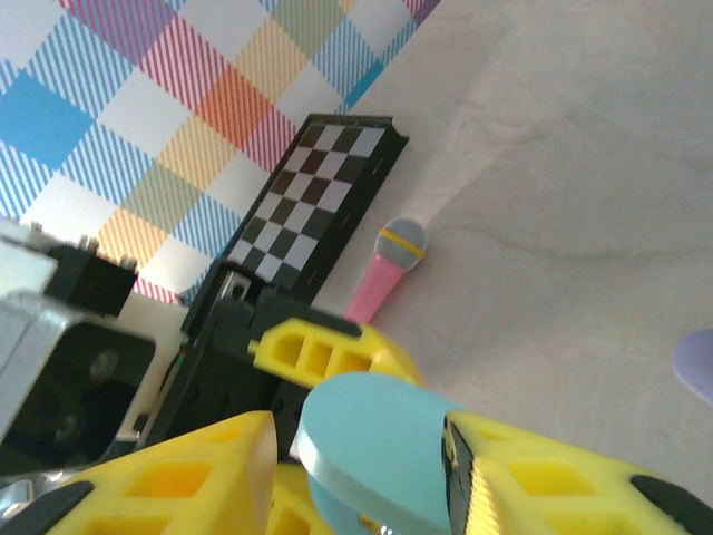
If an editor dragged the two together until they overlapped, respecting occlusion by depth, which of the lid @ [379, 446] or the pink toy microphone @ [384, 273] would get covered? The pink toy microphone
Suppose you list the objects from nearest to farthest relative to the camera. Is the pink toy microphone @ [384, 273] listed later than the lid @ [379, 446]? Yes
